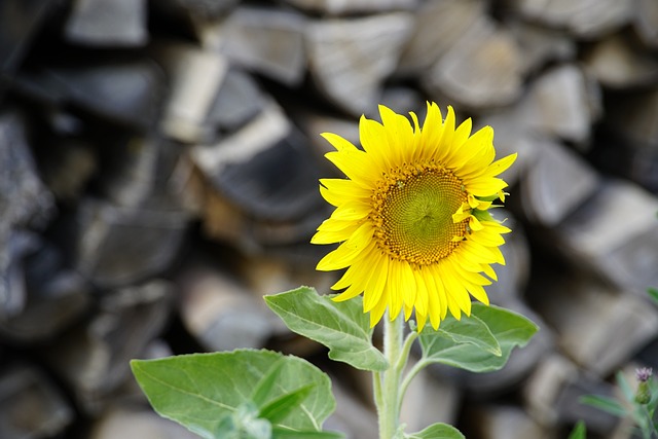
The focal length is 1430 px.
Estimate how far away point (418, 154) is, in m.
1.076
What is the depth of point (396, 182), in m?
1.079
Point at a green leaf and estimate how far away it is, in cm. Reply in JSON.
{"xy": [330, 325], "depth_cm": 108.7}
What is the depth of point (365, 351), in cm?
106.5
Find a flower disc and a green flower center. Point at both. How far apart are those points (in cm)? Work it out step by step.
Flower disc: pixel (414, 215), depth ≈ 111.6 cm
Green flower center: pixel (418, 214), depth ≈ 111.5 cm
Difference across the image ≈ 0.3 cm
Depth difference = 111.6 − 111.5 = 0.1 cm
Straight-line distance = √(difference across the image² + depth difference²) = √(0.3² + 0.1²) = 0.3 cm
